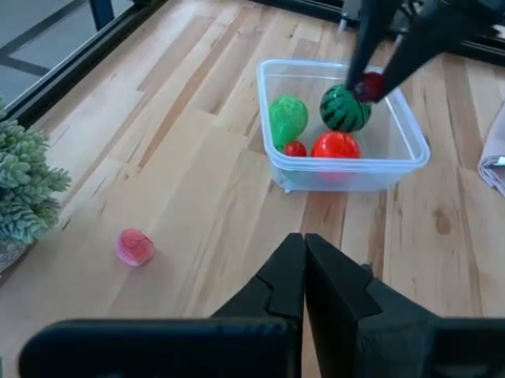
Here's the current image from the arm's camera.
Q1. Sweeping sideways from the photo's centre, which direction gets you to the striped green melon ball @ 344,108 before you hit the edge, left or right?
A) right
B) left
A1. A

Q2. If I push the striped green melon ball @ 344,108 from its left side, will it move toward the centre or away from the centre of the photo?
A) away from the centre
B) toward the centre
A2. A

